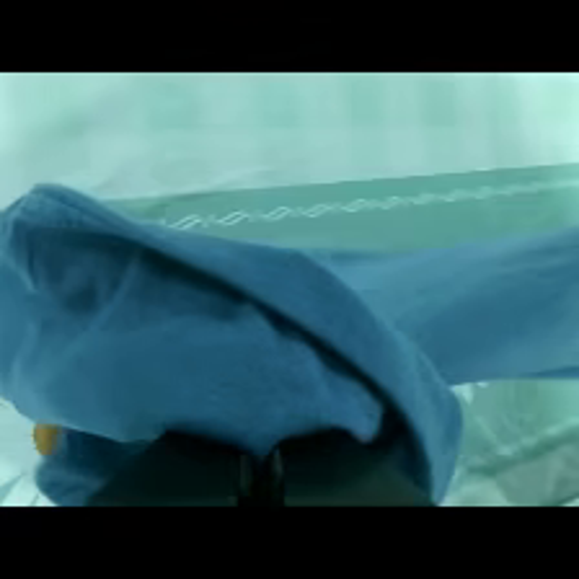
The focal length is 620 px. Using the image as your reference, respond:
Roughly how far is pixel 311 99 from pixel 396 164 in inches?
3.49

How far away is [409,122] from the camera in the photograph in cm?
50.0

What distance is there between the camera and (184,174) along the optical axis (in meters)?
0.402

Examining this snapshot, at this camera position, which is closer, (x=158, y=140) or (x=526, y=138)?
(x=158, y=140)

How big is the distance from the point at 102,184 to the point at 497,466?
41.5 centimetres

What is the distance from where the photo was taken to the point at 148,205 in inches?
15.30

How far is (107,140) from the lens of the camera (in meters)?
0.378

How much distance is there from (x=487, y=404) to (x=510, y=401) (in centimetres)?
3.3

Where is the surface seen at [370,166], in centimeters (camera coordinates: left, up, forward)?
(-7.8, 10.3, 47.9)

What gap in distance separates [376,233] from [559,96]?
0.865 ft

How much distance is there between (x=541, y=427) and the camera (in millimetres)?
584

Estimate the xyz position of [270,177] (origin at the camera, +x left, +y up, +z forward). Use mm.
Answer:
(0, 86, 434)

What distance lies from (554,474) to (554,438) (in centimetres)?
3.5

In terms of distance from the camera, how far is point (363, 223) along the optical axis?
474 mm

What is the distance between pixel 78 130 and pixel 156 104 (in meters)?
0.054

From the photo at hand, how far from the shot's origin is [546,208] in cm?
58.1

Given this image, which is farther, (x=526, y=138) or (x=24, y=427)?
(x=526, y=138)

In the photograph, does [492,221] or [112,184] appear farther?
[492,221]

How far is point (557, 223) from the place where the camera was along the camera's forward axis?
589mm

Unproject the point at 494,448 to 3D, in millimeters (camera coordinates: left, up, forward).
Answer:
(-200, -132, 551)

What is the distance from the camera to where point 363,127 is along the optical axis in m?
0.476
